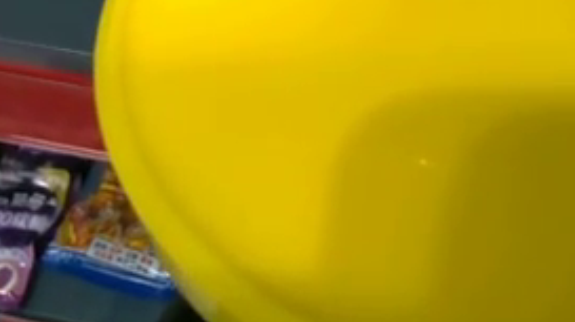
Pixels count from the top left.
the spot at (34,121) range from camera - 13.2 inches
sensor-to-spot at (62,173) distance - 30.7 inches
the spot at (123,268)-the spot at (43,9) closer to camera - the spot at (43,9)
